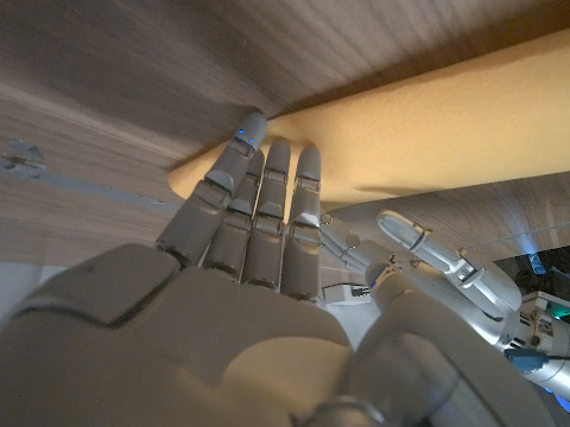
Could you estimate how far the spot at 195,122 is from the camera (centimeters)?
15.5 cm
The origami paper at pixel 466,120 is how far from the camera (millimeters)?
132 mm
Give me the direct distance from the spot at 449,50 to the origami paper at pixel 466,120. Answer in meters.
0.032 m
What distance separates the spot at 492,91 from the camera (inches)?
4.8 in
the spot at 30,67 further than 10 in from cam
No
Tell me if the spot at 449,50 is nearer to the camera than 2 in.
No
